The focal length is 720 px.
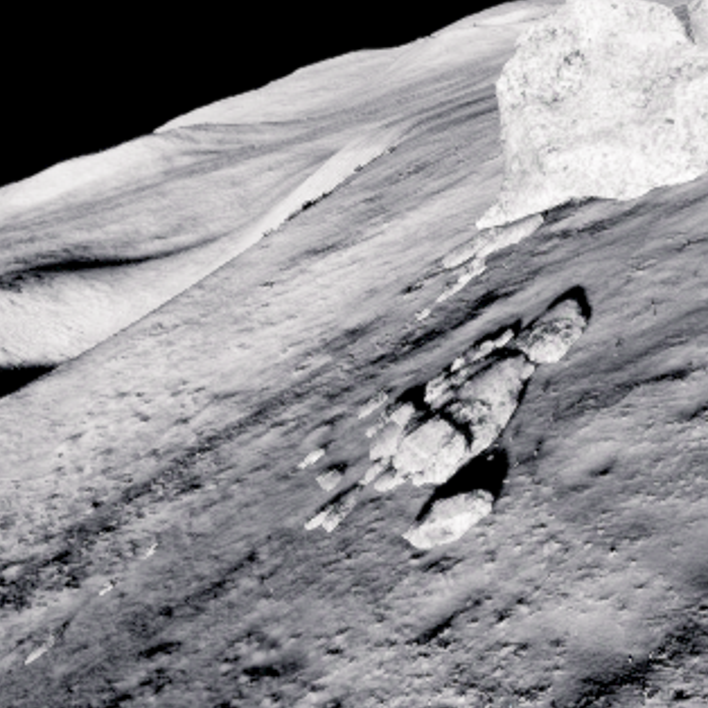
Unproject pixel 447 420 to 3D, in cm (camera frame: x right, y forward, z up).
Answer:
(150, 1212, -100)

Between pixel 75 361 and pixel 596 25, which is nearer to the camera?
pixel 596 25

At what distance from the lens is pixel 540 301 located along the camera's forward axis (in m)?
16.2

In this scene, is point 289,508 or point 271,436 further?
point 271,436

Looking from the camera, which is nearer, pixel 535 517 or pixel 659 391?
pixel 535 517

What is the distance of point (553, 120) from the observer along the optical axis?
65.0 feet

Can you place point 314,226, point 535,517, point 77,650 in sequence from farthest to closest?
point 314,226 > point 77,650 > point 535,517

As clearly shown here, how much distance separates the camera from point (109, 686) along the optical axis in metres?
12.7

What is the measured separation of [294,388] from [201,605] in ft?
34.2

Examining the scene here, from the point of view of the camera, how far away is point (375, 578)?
1036 cm

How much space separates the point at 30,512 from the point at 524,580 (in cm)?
2648

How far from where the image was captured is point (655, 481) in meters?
8.75

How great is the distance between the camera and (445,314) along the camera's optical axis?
20126 millimetres

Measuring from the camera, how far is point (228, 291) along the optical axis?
4307cm

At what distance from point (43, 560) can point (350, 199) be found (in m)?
30.5

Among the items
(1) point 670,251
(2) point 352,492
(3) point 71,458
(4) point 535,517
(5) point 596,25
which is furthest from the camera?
(3) point 71,458

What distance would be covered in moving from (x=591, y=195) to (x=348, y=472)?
33.4 feet

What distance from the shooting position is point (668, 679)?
21.5 feet

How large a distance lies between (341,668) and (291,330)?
2206 centimetres

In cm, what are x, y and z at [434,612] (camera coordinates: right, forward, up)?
(91, 899, -292)

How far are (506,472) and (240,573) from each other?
5.61 meters

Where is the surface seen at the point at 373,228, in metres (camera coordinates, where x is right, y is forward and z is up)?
(0.97, 37.42, 6.70)

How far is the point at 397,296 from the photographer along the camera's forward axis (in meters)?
25.2
